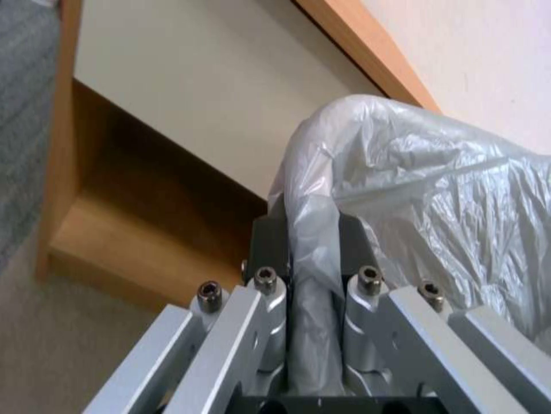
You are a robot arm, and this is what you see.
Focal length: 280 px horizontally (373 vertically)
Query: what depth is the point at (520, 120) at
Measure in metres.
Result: The camera is 0.682 meters from the point at (520, 120).
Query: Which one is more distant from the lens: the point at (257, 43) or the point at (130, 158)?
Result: the point at (130, 158)
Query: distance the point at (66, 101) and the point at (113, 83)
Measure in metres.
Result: Just about 0.052 meters.
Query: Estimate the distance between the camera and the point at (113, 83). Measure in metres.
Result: 0.249 meters or so.
